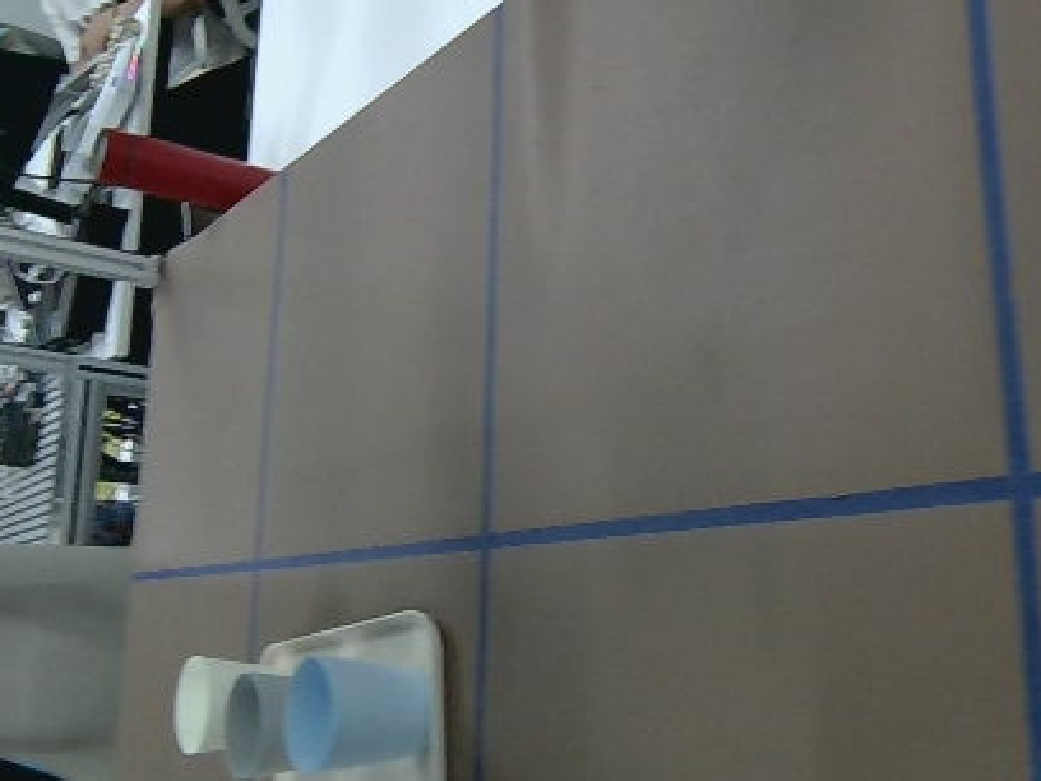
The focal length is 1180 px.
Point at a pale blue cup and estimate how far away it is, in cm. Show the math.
Location: (350, 710)
Edge pixels: (287, 714), (429, 714)
Size in pixels = 429 - 287 = 142 px
True size ≈ 9.8 cm
Distance = focal length × true size / size in pixels = 1180 × 9.8 / 142 = 81.4 cm
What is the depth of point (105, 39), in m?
2.36
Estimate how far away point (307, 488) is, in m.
1.04
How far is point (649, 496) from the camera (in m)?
0.66
